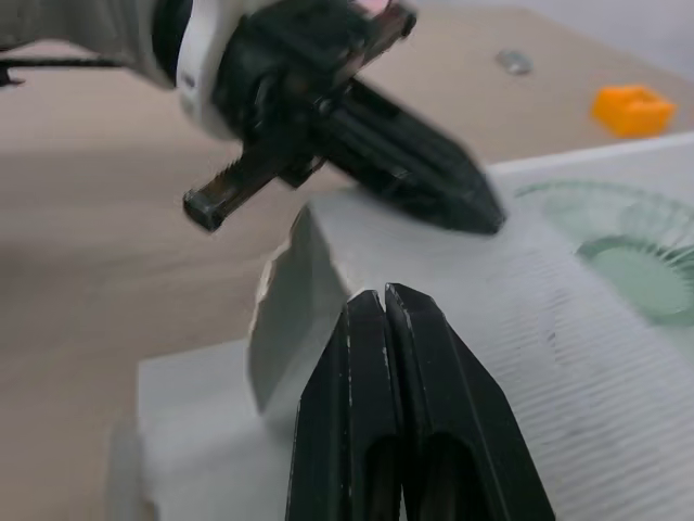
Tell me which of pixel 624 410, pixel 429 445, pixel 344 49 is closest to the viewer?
pixel 429 445

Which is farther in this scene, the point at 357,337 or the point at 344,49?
the point at 344,49

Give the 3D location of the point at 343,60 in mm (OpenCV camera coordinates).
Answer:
(0, -63, 132)

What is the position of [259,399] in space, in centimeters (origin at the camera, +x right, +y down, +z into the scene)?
(-3.8, 6.3, 19.1)

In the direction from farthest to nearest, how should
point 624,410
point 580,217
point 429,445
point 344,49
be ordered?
point 580,217 > point 344,49 > point 624,410 > point 429,445

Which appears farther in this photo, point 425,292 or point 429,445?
point 425,292

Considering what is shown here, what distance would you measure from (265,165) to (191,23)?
49mm

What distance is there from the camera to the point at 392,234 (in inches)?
5.90

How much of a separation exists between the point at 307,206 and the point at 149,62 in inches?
3.35

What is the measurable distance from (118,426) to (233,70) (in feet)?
0.50

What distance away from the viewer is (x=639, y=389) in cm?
11.4

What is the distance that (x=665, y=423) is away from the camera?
10.7 centimetres

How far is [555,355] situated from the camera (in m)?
0.12

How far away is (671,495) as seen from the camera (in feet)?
0.31

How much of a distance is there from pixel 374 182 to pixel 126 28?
4.27 inches

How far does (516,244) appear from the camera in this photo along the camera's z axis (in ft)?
0.49

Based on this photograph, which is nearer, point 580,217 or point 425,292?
point 425,292

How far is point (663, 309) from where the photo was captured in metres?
0.14

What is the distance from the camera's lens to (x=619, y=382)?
0.377 feet

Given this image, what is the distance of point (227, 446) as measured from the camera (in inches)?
7.00

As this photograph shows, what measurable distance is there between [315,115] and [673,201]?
0.524ft

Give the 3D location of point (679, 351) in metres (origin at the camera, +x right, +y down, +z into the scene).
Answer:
(0.101, 0.027, 0.124)
